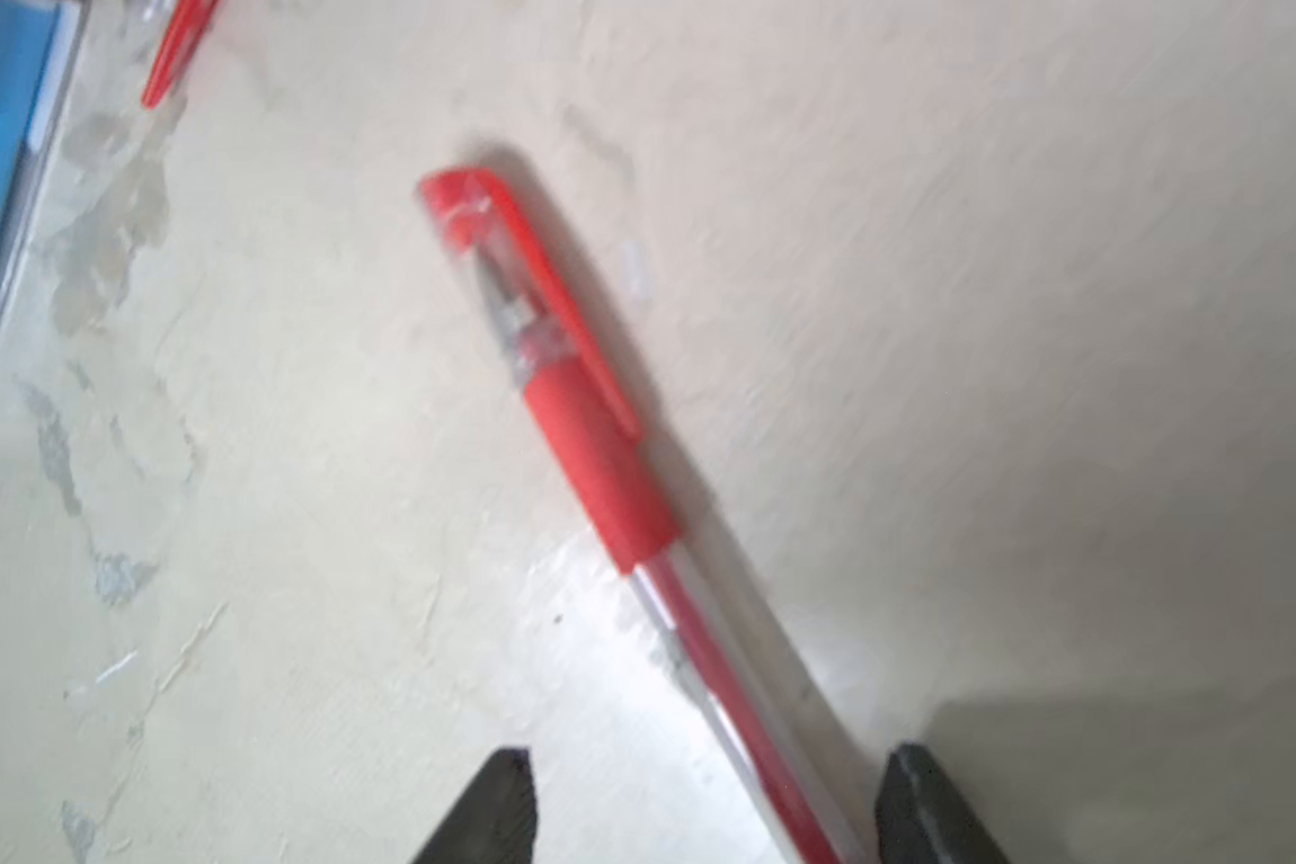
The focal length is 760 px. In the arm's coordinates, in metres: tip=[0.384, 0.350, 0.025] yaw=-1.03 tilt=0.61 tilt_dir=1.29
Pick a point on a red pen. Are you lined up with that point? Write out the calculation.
Red pen: at (559, 370)
Going straight down, the gripper lands at: (752, 755)
Error right in the image: about -0.030 m
Error up in the image: about 0.049 m
Image right, in the arm's axes = (cos(yaw), sin(yaw)) = (cos(-1.03), sin(-1.03)) = (0.515, -0.857)
Image up, in the arm's axes = (-sin(yaw), cos(yaw)) = (0.857, 0.515)
Move = error right * image right + error up * image up = -0.030 * (0.515, -0.857) + 0.049 * (0.857, 0.515) = (0.027, 0.051) m
Target = tip + move = (0.384, 0.350) + (0.027, 0.051) = (0.411, 0.401) m
Length of the move = sqrt(0.027^2 + 0.051^2) = 0.058 m
Lined up (within 0.02 m)? 0.058 >= 0.02, so no
